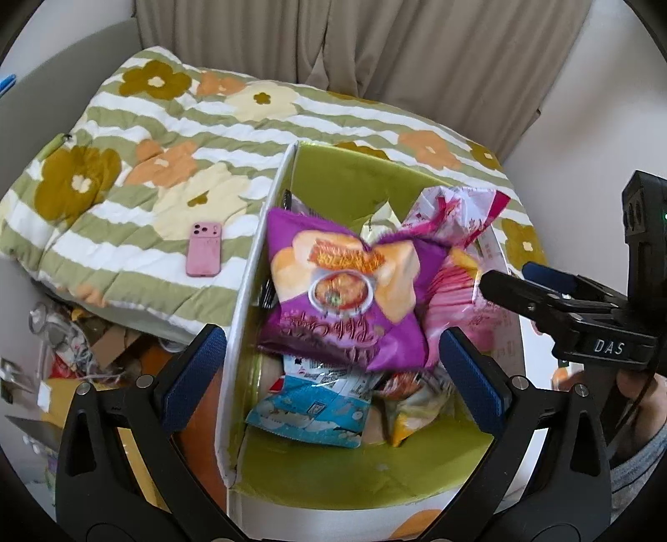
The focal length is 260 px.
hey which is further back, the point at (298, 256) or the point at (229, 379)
The point at (298, 256).
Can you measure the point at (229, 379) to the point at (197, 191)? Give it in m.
0.592 metres.
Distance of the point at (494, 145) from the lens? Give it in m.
1.245 metres.
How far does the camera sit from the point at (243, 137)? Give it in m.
0.761 metres.
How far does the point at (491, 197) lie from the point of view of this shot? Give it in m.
0.229 metres.
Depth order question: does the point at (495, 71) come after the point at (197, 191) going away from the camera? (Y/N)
Y.
